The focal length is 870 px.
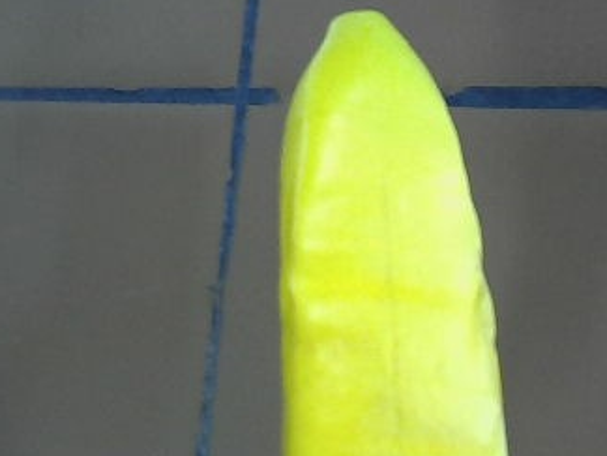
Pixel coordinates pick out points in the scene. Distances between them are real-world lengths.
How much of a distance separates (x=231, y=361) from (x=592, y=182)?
22.0cm

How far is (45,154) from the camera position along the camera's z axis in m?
0.596

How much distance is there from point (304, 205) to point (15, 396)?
1.677 ft

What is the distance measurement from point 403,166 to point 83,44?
1.571 ft

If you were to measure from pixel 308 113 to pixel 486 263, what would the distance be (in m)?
0.261

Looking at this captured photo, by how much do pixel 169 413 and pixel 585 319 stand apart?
25.2cm

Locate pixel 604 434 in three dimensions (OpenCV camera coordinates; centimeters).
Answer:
(12.3, 8.4, 35.8)

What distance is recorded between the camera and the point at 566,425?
14.45 inches

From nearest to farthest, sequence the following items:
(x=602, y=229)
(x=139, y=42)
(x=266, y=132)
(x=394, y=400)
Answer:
(x=394, y=400) → (x=602, y=229) → (x=266, y=132) → (x=139, y=42)

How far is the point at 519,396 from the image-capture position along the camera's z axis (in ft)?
1.248

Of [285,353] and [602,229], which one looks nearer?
[285,353]

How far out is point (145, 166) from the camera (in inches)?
21.05

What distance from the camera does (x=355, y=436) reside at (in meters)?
0.130

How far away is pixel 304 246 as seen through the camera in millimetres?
139

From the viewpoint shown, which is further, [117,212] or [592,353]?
[117,212]

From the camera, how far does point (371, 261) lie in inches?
5.40

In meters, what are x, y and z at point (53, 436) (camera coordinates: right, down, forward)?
(-0.162, 0.135, 0.570)

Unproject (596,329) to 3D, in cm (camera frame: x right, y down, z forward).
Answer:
(12.2, 4.2, 36.1)

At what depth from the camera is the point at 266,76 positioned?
18.85 inches

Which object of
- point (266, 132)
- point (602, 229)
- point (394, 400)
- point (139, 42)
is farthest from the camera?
point (139, 42)

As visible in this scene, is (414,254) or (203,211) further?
(203,211)

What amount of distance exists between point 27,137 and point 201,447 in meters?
0.260

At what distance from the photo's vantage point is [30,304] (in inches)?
23.43
